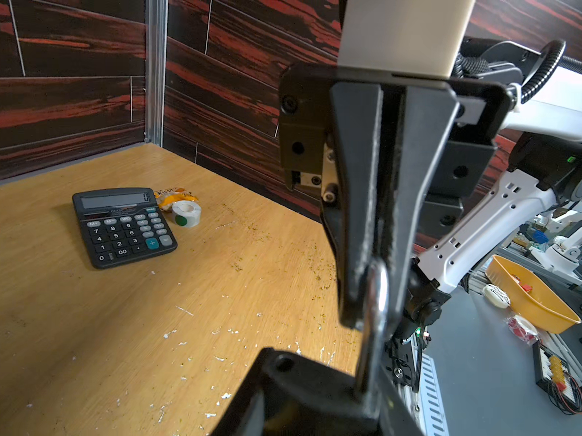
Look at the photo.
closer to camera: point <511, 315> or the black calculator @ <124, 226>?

The black calculator @ <124, 226> is in front.

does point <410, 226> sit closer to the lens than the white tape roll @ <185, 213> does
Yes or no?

Yes.

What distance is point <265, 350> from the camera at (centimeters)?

7.6cm, roughly.

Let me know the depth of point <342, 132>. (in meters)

About 0.082m.

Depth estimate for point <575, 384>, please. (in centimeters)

I'd estimate 45.0cm.

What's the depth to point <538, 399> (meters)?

It's about 0.428m away.

